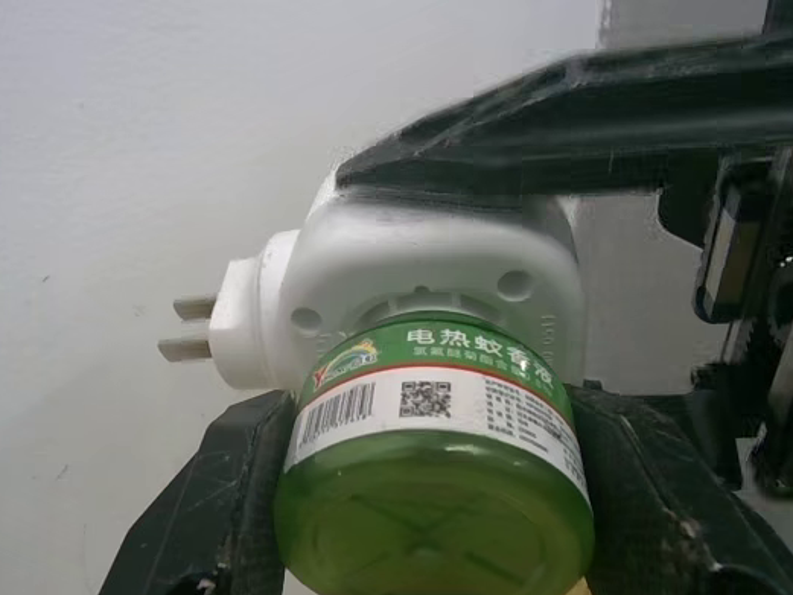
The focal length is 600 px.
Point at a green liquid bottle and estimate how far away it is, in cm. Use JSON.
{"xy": [436, 490], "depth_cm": 6.8}
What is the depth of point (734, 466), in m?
0.117
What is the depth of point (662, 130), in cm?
8.1
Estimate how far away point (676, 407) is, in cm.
12.8
